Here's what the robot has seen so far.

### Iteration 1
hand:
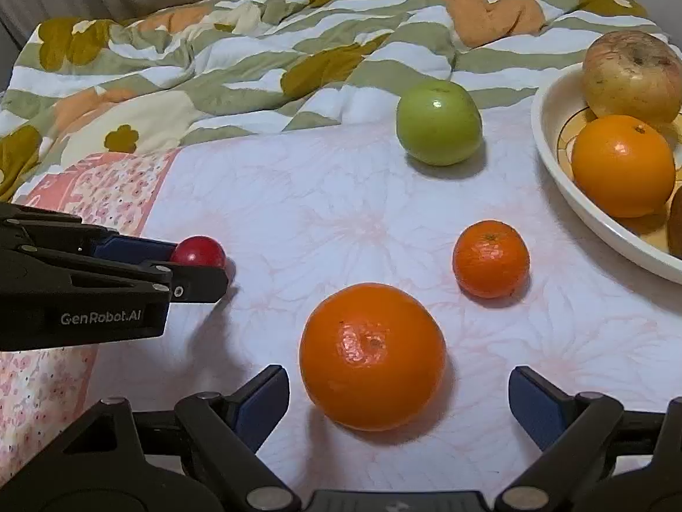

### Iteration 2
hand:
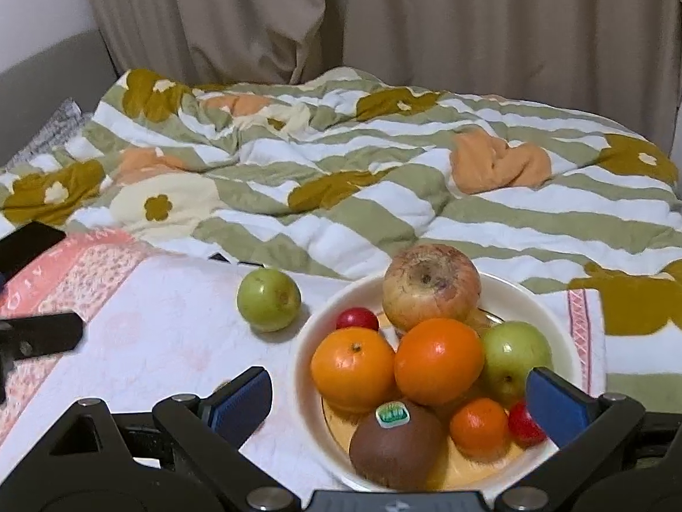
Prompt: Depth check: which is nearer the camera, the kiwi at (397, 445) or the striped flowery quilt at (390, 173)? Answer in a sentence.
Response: Comparing the kiwi at (397, 445) with the striped flowery quilt at (390, 173), the nearer to the camera is the kiwi.

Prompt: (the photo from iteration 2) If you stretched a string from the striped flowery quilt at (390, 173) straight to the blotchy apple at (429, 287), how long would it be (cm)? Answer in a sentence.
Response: The distance of the striped flowery quilt at (390, 173) from the blotchy apple at (429, 287) is about 55.5 centimeters.

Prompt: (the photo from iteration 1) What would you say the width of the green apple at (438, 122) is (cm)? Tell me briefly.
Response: For the green apple at (438, 122), the width is 5.0 centimeters.

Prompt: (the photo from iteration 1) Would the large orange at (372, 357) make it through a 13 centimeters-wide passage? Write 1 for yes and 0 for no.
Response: 1

